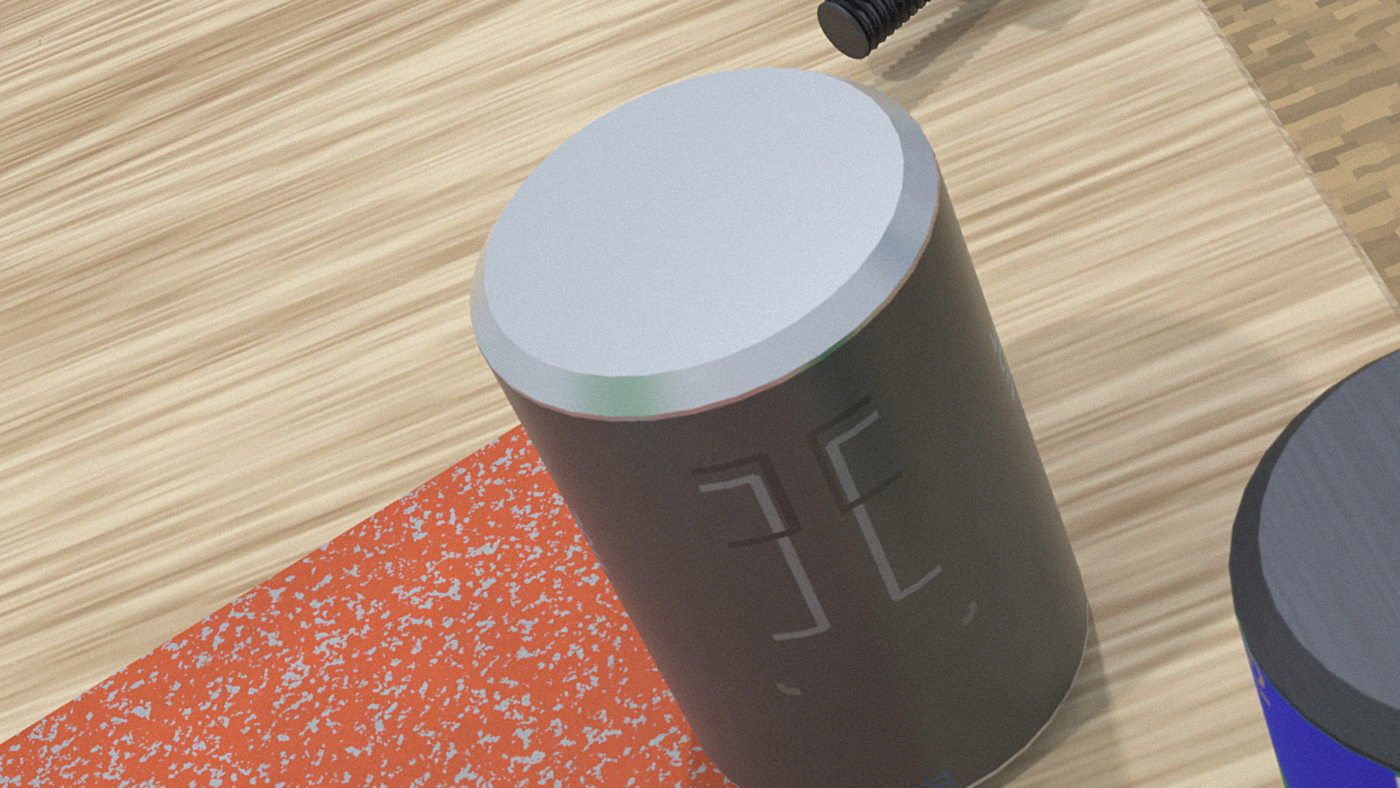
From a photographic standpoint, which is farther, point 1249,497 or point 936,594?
point 936,594

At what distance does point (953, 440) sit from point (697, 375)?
0.05 meters

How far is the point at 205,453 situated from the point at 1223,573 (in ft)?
0.76

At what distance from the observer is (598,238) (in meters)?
0.36

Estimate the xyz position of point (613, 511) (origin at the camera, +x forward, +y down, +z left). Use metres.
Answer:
(0.362, 0.018, 0.013)

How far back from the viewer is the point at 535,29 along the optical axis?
0.61m

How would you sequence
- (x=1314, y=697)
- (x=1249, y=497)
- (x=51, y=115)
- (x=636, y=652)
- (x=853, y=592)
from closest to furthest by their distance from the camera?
(x=1314, y=697), (x=1249, y=497), (x=853, y=592), (x=636, y=652), (x=51, y=115)

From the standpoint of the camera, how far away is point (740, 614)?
0.37m

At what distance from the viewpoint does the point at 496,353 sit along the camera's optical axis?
35.7 cm

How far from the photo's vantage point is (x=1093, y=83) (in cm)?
52.6

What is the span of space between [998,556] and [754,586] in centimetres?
4.2

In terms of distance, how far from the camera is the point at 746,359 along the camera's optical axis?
0.34m

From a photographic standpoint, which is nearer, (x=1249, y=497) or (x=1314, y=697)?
(x=1314, y=697)

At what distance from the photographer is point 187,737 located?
0.48m

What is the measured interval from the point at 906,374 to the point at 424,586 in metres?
0.17

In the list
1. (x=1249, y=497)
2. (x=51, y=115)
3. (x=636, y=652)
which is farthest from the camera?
(x=51, y=115)

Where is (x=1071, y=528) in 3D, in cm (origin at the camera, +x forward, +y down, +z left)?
(44.2, 2.4, -6.8)

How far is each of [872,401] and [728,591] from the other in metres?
0.04

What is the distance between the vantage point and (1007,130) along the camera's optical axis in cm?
52.4

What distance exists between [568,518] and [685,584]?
120 mm

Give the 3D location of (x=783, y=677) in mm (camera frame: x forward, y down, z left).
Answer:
(380, 44, -13)

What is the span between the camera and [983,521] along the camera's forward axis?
1.230ft
